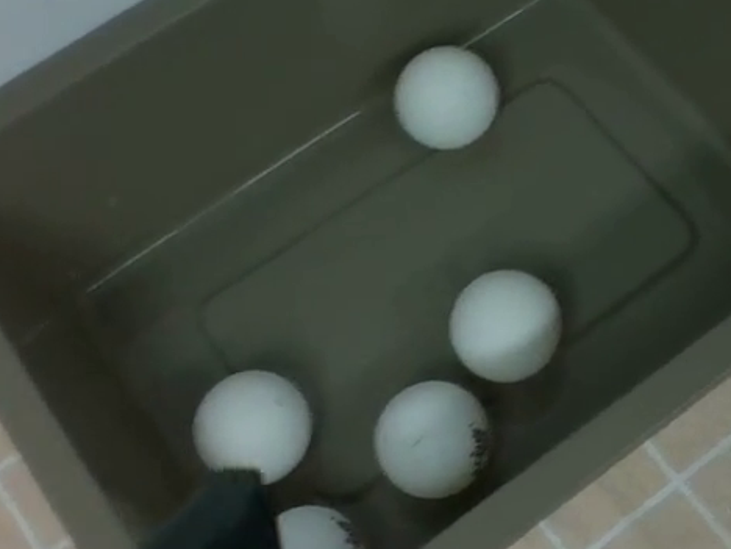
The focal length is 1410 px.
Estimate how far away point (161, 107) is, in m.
0.509
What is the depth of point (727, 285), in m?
0.530
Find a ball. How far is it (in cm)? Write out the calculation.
Pixel: (447, 89)
Endpoints: (400, 74), (491, 120)
Apparent size = sqrt((491 - 400)^2 + (120 - 74)^2) = 102 px
Real size: about 3.9 cm
Distance from the camera = focal length * real size / apparent size = 1410 * 3.9 / 102 = 53.9 cm
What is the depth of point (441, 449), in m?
0.473
